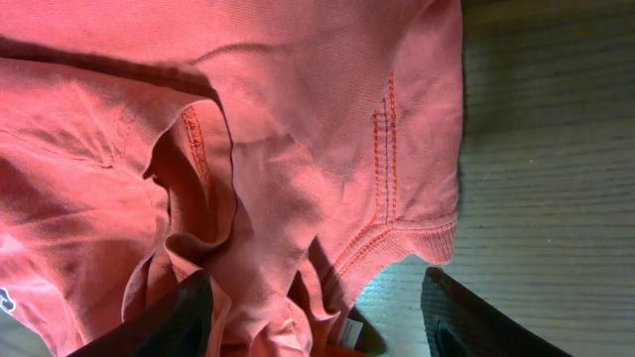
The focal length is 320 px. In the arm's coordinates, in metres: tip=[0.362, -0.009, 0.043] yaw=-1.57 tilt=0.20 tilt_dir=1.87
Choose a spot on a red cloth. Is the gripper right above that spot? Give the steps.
Red cloth: at (274, 183)
Spot straight below the gripper: (334, 216)
Error right in the picture: about -0.023 m
Error up in the picture: about 0.014 m
Picture right, in the arm's axes = (cos(yaw), sin(yaw)) = (cos(-1.57), sin(-1.57)) = (0.001, -1.000)
Picture up, in the arm's axes = (-sin(yaw), cos(yaw)) = (1.000, 0.001)
Move = error right * picture right + error up * picture up = -0.023 * (0.001, -1.000) + 0.014 * (1.000, 0.001) = (0.014, 0.023) m
Goal = tip + move = (0.362, -0.009) + (0.014, 0.023) = (0.376, 0.014) m
Distance to move = sqrt(0.014^2 + 0.023^2) = 0.027 m
Lined up (within 0.02 m)? 0.027 >= 0.02, so no
